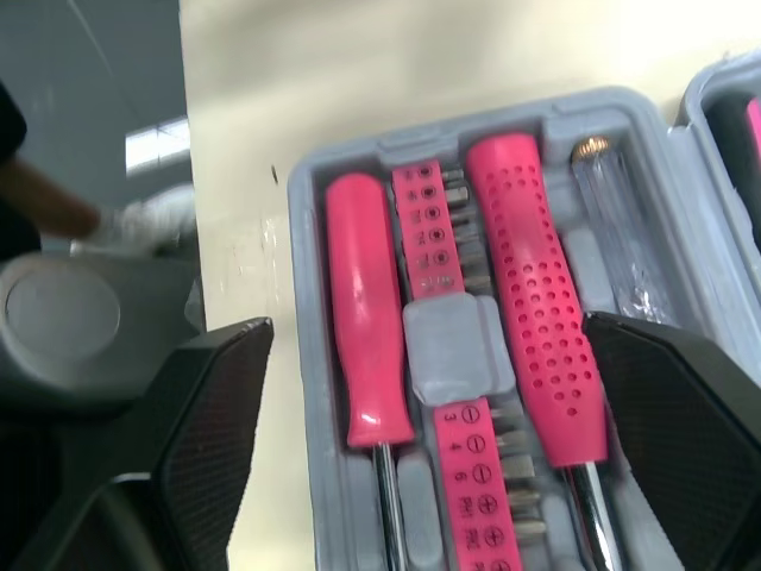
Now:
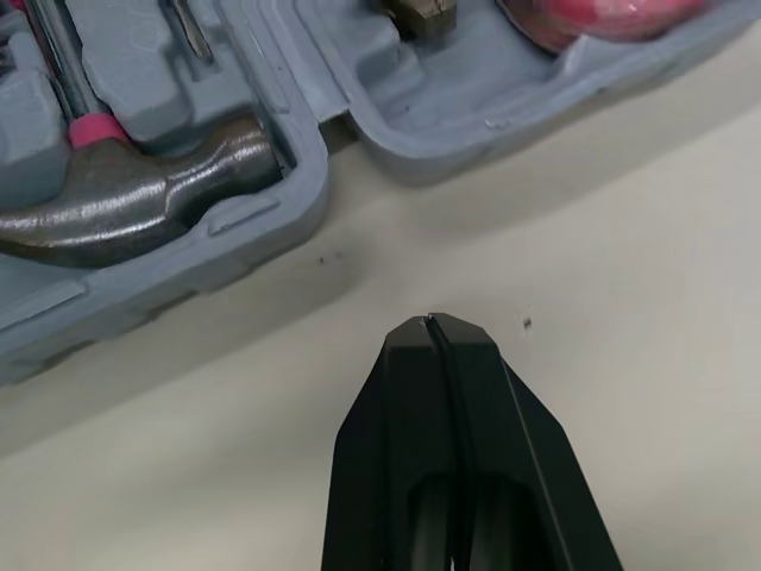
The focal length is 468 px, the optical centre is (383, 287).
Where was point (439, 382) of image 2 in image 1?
on the gripper
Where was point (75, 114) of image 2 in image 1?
out of view
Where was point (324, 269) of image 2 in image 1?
out of view
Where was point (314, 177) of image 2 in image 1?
out of view
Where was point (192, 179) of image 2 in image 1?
out of view
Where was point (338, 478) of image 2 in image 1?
on the gripper
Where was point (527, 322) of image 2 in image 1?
out of view
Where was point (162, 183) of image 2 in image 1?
out of view
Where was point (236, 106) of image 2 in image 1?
out of view
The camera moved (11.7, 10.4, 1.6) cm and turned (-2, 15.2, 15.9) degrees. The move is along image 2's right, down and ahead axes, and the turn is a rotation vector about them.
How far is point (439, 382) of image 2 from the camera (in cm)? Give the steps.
In image 1: it moves with the camera, so can't triangulate
Depth ~ 7.0 cm
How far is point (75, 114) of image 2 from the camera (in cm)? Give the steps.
In image 1: out of view, so can't triangulate
Depth ~ 11.5 cm
